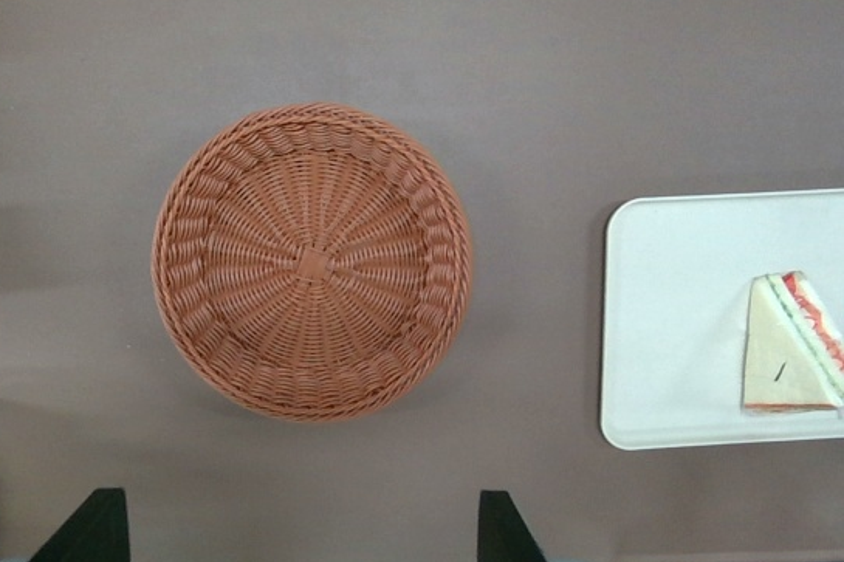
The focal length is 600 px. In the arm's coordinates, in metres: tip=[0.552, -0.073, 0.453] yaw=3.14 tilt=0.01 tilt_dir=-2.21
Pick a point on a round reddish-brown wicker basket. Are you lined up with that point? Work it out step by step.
Round reddish-brown wicker basket: pixel (312, 253)
Where the gripper would land: (334, 292)
Gap right in the image ≈ -0.020 m
Gap up in the image ≈ 0.039 m
Image right, in the arm's axes = (cos(yaw), sin(yaw)) = (cos(3.14), sin(3.14)) = (-1.000, 0.002)
Image up, in the arm's axes = (-sin(yaw), cos(yaw)) = (-0.002, -1.000)
Move = gap right × image right + gap up × image up = -0.020 × (-1.000, 0.002) + 0.039 × (-0.002, -1.000) = (0.020, -0.039) m
Target = tip + move = (0.552, -0.073) + (0.020, -0.039) = (0.572, -0.112) m
Distance to move = √(0.020² + (-0.039)²) = 0.044 m
Lined up (within 0.02 m)? 0.044 ≥ 0.02, so no
